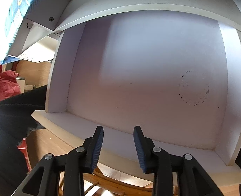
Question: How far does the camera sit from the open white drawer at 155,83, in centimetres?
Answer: 21.5

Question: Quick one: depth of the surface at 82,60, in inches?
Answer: 11.2

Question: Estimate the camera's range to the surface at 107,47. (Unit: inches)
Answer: 10.2

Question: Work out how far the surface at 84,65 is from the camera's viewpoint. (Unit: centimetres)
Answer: 28.2

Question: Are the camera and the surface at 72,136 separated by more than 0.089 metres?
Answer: yes

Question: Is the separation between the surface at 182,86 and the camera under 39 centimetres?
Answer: yes

